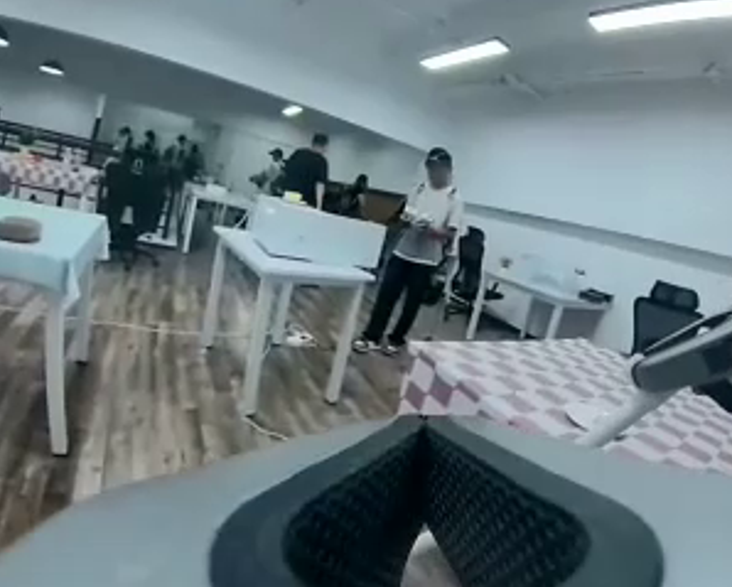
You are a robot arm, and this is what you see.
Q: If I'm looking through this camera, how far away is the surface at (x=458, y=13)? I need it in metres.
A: 3.21m
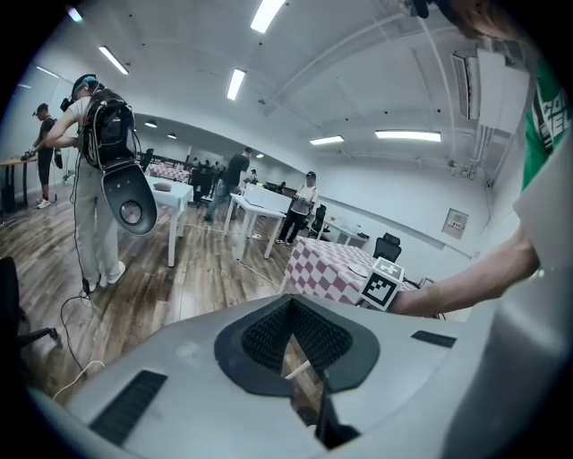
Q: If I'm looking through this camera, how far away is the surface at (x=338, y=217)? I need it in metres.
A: 3.67m
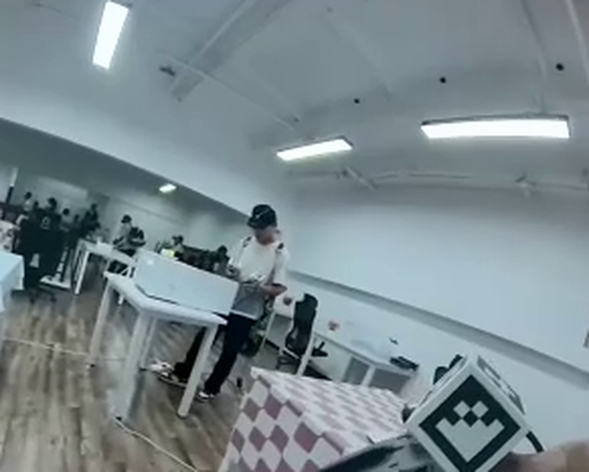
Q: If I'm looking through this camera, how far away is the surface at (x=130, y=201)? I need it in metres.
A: 5.03m
